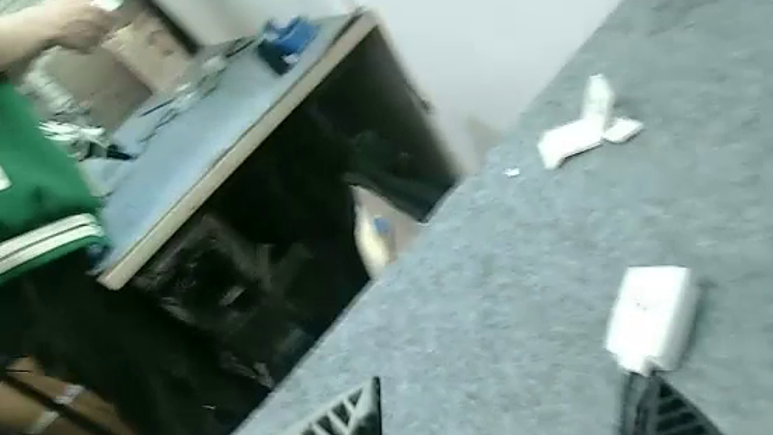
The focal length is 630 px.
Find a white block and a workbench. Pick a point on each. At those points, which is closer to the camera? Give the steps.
White block: at (654, 319), depth ≈ 28.7 cm
Workbench: at (211, 160), depth ≈ 115.4 cm
Compare the depths: 28.7 < 115.4
Answer: white block
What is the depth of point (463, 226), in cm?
43.9
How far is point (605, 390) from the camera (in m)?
0.299
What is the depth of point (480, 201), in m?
0.445
